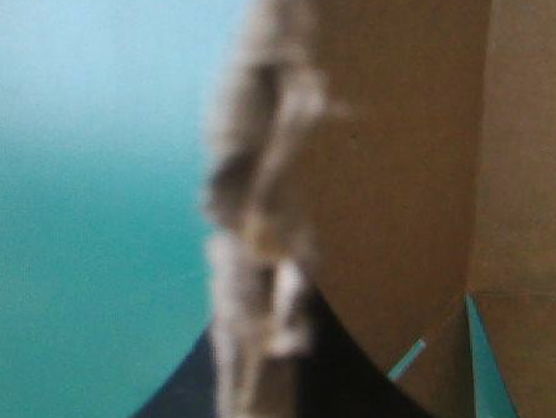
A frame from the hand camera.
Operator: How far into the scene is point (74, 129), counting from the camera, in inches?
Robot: 19.4 in
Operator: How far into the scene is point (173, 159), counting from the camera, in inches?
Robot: 17.6 in
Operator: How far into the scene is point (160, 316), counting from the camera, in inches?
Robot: 18.4 in
